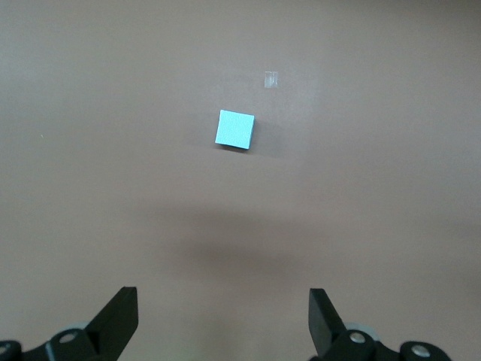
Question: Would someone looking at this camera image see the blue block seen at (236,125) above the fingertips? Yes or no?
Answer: Yes

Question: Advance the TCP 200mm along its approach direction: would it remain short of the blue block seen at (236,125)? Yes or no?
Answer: Yes

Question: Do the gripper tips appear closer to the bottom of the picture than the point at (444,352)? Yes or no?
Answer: No

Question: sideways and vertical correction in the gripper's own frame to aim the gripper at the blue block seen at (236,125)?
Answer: Left by 2mm, up by 135mm

